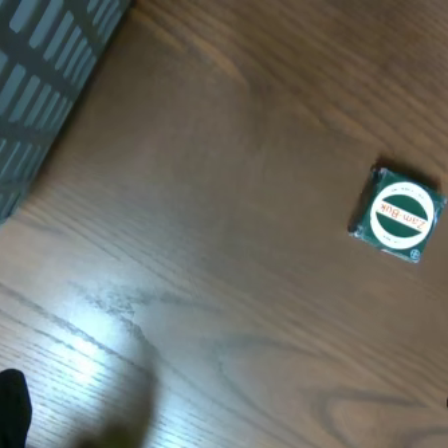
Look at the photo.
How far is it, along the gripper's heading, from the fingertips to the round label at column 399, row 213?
26.6 centimetres
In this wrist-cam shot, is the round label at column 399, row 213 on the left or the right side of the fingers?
right
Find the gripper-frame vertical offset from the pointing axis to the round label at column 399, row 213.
down by 6.6 centimetres
